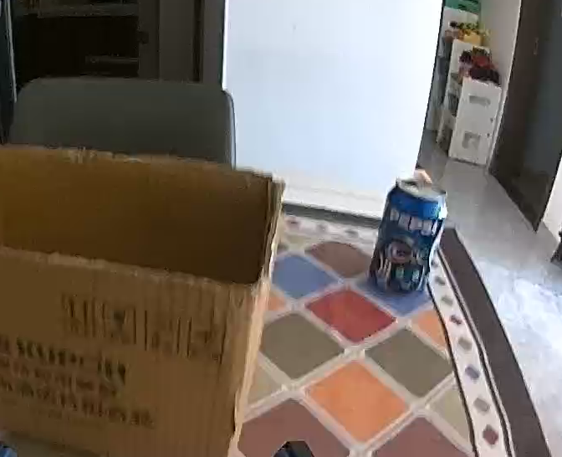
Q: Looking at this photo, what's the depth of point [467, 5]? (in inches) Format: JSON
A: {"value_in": 142.8}
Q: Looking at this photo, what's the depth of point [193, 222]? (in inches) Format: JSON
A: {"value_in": 14.1}
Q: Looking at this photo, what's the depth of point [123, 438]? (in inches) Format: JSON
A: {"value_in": 10.6}
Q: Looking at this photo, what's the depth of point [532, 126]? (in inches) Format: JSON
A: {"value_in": 119.9}
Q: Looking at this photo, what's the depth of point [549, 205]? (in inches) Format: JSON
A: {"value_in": 100.5}
